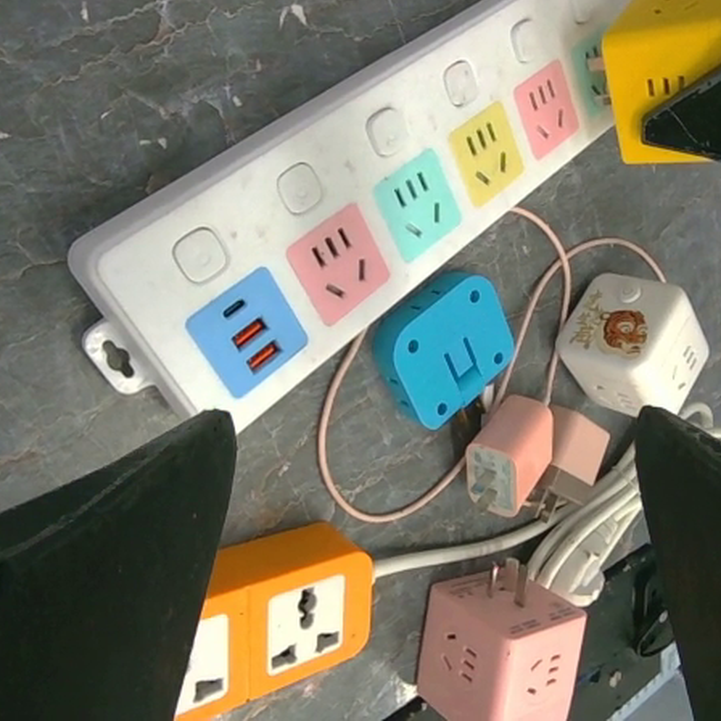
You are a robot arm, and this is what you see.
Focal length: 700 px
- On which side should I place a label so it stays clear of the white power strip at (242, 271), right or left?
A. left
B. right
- B
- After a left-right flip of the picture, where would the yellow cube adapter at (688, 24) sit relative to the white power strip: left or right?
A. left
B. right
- A
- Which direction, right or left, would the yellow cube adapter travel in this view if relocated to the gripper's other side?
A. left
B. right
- A
